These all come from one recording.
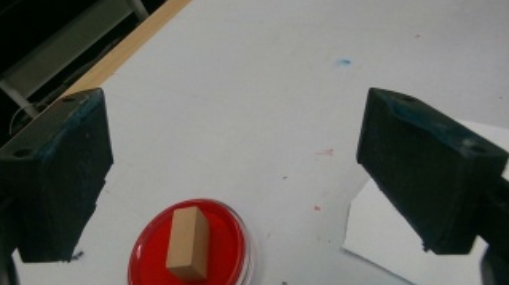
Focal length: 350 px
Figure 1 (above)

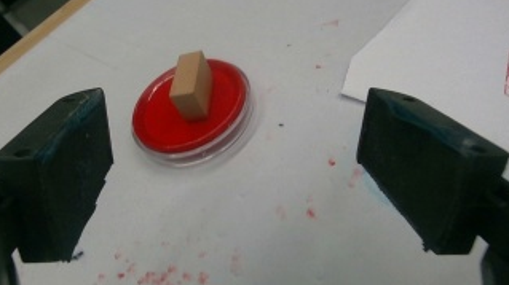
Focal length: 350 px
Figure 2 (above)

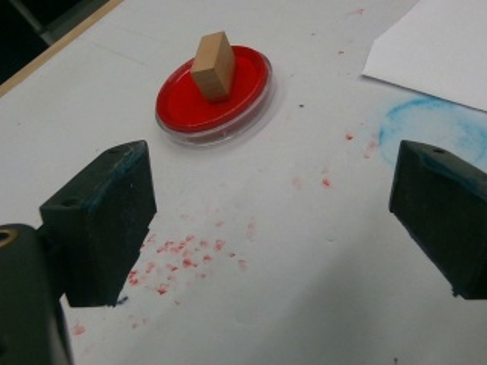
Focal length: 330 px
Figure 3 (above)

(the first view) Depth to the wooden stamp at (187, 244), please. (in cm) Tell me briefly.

Estimated at 18 cm.

